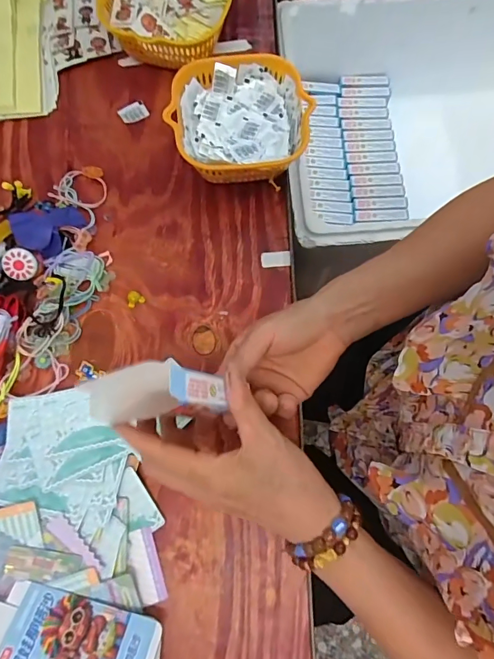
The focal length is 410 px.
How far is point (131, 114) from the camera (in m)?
0.491
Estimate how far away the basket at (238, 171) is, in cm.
45.1
